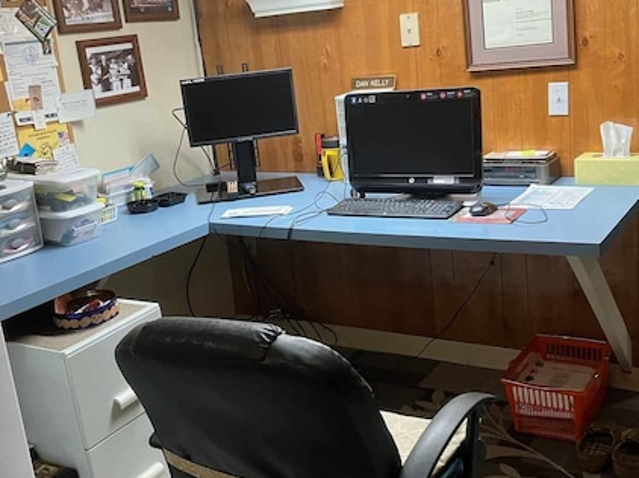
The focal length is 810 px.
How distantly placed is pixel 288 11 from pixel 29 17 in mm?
1028

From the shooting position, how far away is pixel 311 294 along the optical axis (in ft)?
12.6

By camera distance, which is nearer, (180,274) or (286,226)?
(286,226)

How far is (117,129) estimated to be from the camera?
3381 mm

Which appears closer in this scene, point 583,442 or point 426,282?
point 583,442

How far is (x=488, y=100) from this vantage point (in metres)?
3.11

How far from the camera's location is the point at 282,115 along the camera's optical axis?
3.24 meters

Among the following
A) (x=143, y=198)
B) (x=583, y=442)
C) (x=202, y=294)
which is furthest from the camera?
(x=202, y=294)

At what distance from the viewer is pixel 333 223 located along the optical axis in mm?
2690

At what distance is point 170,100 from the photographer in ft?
11.9

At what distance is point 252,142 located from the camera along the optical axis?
328 centimetres

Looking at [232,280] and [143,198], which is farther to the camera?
[232,280]

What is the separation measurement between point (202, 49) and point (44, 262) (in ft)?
5.17

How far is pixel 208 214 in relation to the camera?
3.01 metres

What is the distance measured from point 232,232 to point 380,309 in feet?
3.47

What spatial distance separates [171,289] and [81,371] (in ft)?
4.67

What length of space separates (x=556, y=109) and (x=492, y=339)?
1005 millimetres

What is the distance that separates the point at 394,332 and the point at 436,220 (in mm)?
1146

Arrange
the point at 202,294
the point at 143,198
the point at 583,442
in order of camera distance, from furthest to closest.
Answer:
the point at 202,294 → the point at 143,198 → the point at 583,442

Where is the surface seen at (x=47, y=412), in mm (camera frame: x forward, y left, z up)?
(2341, 780, -497)

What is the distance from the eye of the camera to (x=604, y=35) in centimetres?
280

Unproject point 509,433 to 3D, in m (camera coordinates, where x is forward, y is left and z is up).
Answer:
(2.86, -0.67, -0.69)

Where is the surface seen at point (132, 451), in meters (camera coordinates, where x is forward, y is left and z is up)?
(2.45, 0.56, -0.64)
